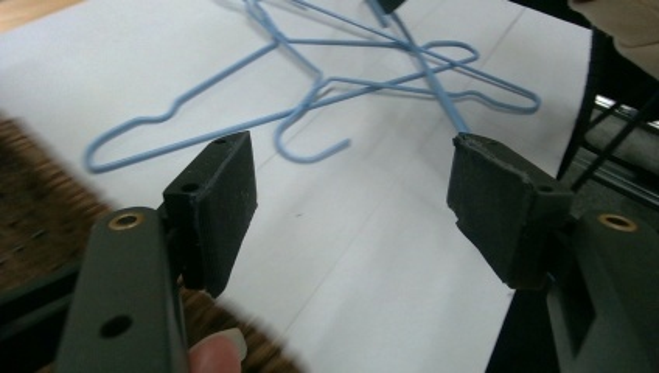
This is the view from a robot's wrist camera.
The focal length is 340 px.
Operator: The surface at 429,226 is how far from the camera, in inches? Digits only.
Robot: 9.8
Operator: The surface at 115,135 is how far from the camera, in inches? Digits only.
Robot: 10.5
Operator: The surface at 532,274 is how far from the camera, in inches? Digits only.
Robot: 3.2
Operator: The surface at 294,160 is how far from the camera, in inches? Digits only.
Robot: 10.7
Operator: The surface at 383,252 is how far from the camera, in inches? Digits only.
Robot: 9.2
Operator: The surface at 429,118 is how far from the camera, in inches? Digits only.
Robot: 12.4
